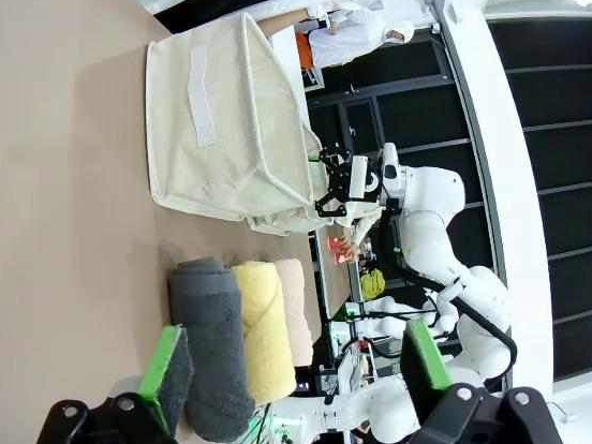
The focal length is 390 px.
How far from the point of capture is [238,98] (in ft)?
1.349

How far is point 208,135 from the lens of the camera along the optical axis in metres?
0.414

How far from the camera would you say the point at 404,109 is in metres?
4.472

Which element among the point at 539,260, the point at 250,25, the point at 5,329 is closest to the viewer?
the point at 5,329

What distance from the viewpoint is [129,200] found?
378 millimetres

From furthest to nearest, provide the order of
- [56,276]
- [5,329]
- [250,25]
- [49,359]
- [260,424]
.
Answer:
[260,424]
[250,25]
[56,276]
[49,359]
[5,329]

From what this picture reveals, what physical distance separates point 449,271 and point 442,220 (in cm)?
10.7

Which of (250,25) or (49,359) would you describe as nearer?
(49,359)

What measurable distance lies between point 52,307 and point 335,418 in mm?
937

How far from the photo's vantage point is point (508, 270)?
13.066 feet

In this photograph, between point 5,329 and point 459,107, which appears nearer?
point 5,329

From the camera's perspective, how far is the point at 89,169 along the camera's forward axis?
12.63 inches

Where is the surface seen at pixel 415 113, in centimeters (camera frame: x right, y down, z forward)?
(145.4, -132.1, 443.9)

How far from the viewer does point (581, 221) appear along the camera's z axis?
12.289 ft

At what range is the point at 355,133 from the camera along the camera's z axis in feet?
15.158

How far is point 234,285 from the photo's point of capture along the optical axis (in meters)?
0.426

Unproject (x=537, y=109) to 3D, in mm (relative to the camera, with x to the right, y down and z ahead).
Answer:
(2886, -1337, 3869)

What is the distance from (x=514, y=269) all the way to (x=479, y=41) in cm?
277.7

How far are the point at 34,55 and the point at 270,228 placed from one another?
61.5 centimetres

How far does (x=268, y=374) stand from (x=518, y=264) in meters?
4.292

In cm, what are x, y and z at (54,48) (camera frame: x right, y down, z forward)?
(-21.8, -15.8, 27.8)

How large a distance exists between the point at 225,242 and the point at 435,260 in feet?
1.354

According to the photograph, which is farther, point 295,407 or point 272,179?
point 295,407
